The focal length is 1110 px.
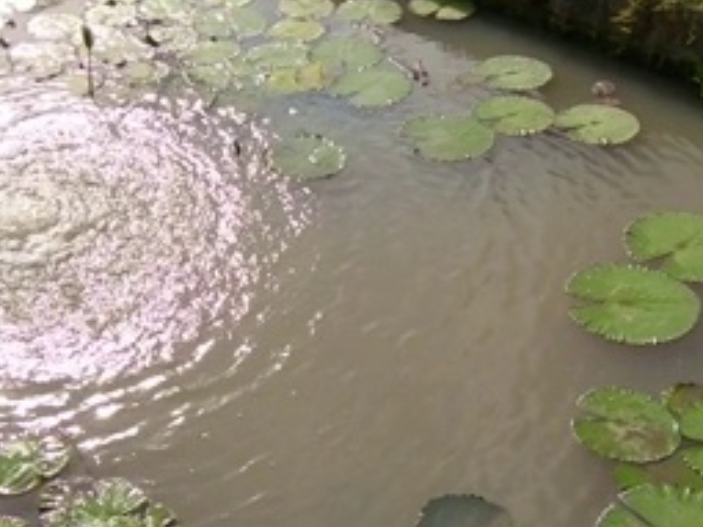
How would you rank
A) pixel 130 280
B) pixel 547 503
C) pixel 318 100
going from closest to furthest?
pixel 547 503
pixel 130 280
pixel 318 100

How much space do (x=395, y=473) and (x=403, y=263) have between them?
31.8 inches

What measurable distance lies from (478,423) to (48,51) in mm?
2453

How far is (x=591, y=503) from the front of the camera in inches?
97.9

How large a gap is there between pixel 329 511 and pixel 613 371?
33.4 inches

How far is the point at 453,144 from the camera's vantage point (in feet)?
12.0

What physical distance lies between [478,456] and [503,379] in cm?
28

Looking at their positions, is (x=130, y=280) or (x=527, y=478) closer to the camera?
(x=527, y=478)

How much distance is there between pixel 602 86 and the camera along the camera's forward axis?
4.01m

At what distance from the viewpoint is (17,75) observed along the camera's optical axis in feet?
13.5

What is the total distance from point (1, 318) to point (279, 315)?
74 cm

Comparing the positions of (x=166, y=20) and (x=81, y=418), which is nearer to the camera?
(x=81, y=418)

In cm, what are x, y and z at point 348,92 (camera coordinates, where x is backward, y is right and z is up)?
(-400, -1, 62)

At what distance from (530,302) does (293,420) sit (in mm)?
785

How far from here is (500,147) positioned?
3.70 metres

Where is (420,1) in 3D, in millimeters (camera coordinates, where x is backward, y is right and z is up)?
(-4598, 290, 1096)

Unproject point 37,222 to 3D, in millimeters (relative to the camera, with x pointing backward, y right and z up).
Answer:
(-3346, -932, 124)

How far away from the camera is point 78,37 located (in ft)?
14.3

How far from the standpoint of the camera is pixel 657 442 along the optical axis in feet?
8.49

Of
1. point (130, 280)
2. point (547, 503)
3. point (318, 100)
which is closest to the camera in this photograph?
point (547, 503)

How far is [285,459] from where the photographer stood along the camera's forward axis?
8.57 ft

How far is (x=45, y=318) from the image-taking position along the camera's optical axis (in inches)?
118

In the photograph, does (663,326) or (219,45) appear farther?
(219,45)
